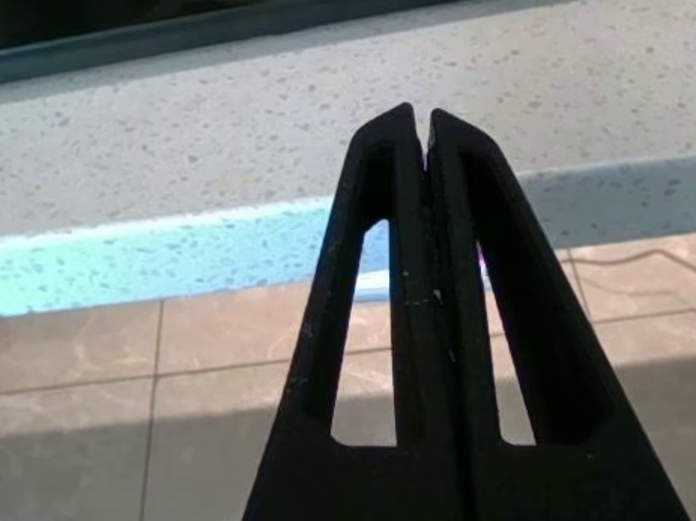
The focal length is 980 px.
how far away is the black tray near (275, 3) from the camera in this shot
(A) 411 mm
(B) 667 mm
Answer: (A)
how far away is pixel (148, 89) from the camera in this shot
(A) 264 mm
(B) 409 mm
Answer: (B)
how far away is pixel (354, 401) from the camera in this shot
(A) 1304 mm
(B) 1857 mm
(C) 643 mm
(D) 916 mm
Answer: (A)
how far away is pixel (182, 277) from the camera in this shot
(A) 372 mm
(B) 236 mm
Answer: (A)
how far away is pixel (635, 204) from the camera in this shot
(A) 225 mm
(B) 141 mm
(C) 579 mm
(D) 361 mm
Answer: (D)
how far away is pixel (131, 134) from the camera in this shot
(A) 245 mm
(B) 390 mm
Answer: (B)
